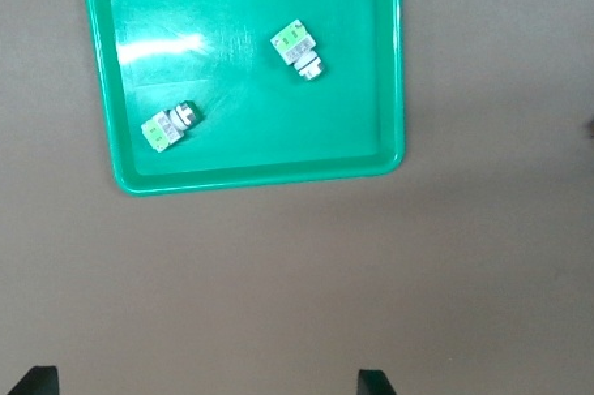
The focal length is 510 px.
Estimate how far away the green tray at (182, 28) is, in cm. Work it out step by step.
Actual size: about 33.5 cm
Edges: (101, 81), (401, 53)
Apparent size = sqrt((401 - 101)^2 + (81 - 53)^2) = 301 px
Distance = focal length * actual size / apparent size = 510 * 33.5 / 301 = 56.8 cm
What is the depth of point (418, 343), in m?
0.66
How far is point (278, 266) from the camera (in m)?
0.64
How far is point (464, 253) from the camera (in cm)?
63.1
